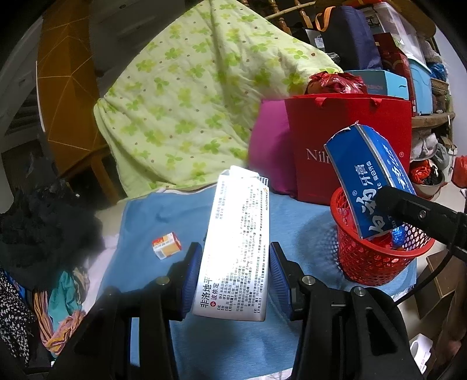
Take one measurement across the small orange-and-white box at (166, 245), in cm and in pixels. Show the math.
True span ~ 6.5 cm
Opposite edges: (161, 236), (171, 255)
Apparent span = sqrt((171 - 161)**2 + (255 - 236)**2) = 21 px
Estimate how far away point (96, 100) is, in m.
0.867
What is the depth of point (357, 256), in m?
0.232
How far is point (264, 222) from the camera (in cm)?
12.1
